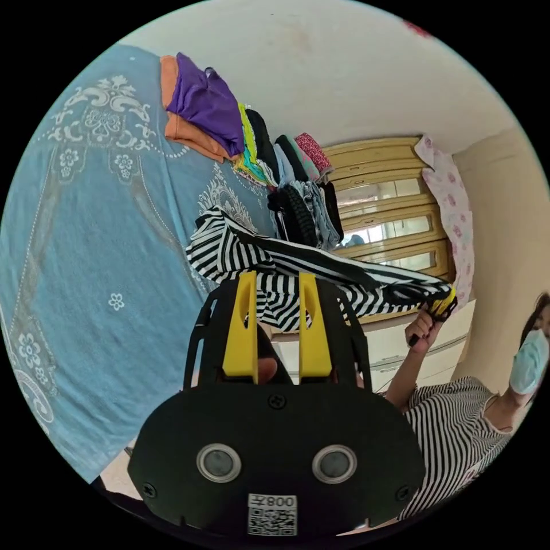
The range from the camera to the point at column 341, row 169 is 1.172 m.
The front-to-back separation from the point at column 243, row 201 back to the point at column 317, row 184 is 0.235 m.
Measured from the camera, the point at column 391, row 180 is 1.052 m away.
